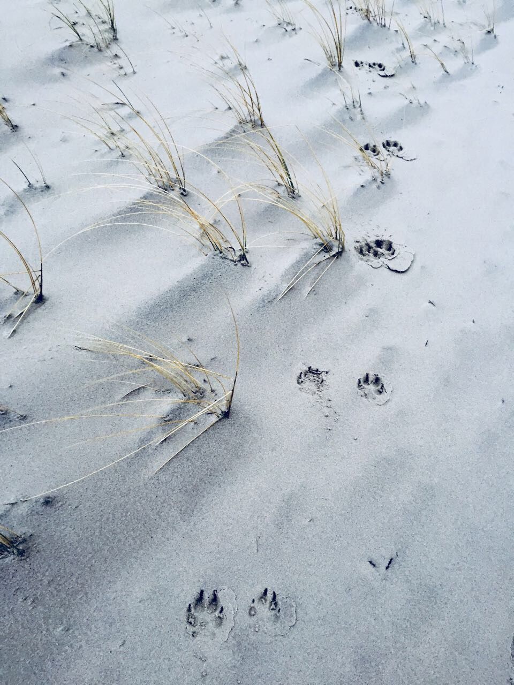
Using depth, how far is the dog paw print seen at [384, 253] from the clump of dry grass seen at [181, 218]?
around 45.5 centimeters

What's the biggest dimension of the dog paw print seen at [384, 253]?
around 13.2 centimeters

